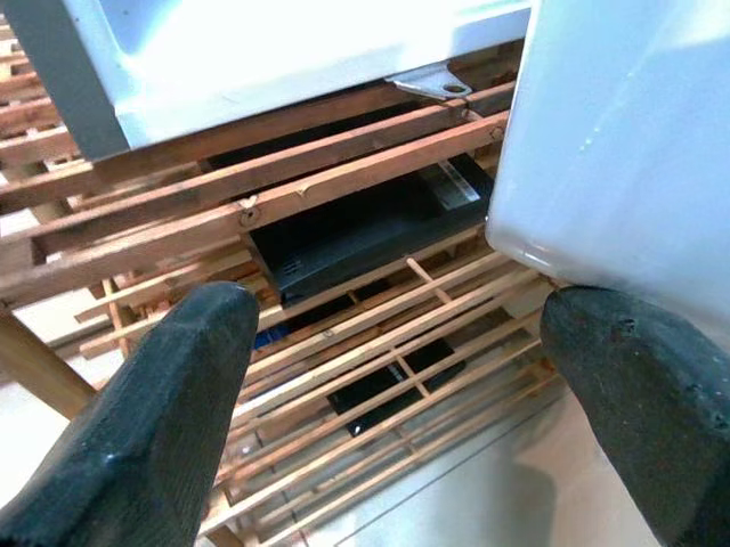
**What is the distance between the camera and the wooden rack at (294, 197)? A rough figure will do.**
About 23 centimeters

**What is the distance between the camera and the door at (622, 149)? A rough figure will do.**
About 8 centimeters

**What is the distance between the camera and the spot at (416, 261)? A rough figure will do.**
About 43 centimeters

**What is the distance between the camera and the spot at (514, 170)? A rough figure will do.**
About 9 centimeters

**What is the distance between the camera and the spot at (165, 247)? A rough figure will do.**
About 21 centimeters

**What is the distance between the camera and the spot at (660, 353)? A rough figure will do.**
About 7 centimeters

